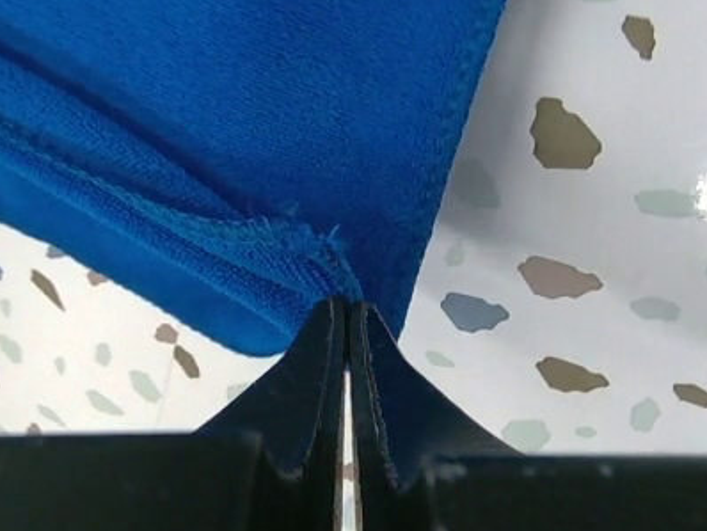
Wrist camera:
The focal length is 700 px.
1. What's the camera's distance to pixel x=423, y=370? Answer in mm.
215 millimetres.
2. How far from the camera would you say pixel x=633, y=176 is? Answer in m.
0.165 metres.
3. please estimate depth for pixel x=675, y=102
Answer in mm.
154 millimetres.
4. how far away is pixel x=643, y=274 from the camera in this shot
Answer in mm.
175 millimetres.
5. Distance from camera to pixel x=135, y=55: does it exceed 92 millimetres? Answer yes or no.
Yes.
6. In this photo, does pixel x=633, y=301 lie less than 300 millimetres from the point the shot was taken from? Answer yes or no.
Yes.
